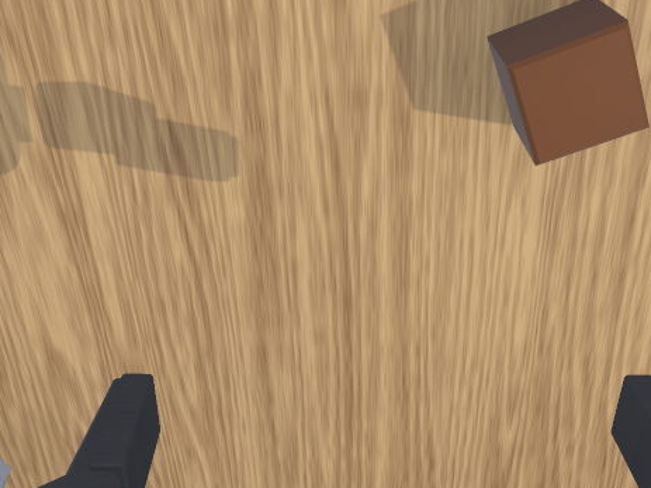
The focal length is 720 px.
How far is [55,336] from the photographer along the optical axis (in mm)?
239

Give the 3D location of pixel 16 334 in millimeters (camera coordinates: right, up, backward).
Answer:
(-104, -30, -239)

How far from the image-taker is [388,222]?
0.703 feet

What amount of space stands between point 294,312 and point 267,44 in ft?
0.29

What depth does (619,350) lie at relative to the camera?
23.8cm

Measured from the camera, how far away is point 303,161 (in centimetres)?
20.4

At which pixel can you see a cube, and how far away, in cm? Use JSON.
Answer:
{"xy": [570, 79], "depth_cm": 16.3}

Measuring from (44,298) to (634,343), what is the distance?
0.19m

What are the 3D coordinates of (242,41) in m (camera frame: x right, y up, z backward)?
(-0.022, 0.053, -0.186)

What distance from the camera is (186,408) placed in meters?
0.26

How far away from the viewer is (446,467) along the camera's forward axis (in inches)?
10.56

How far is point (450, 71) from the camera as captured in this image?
190mm

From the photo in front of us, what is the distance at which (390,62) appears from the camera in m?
0.19

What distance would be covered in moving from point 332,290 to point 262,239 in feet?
0.09
